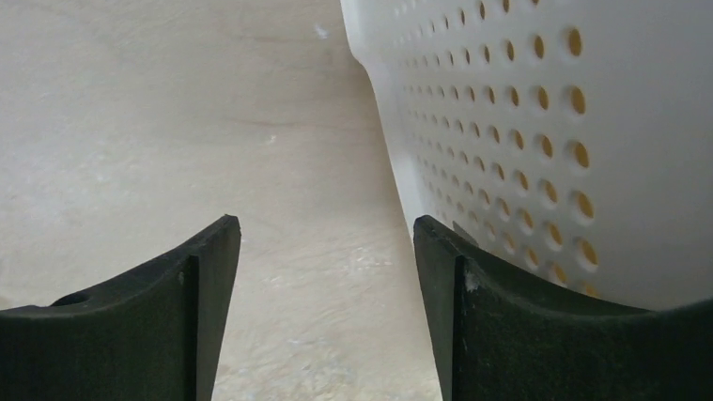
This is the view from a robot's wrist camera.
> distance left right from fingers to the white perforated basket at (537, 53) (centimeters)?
right by 4.8
